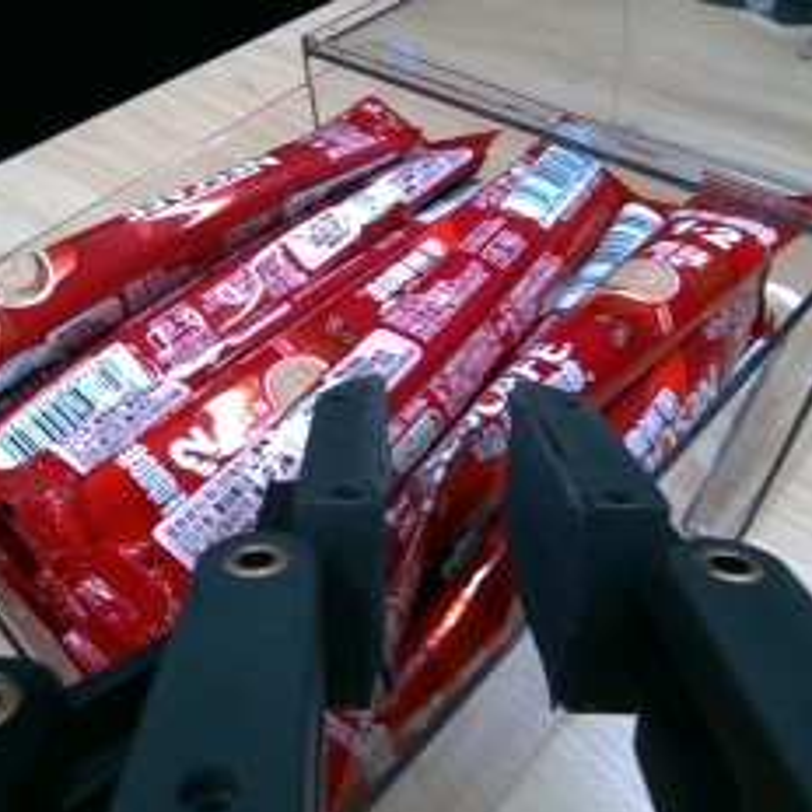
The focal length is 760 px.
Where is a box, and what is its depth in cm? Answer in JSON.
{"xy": [726, 99], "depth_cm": 31.8}
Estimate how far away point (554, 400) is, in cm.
9.3
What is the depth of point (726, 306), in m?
0.144
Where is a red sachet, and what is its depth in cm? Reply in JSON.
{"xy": [47, 299], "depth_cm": 14.9}
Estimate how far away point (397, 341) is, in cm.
13.6
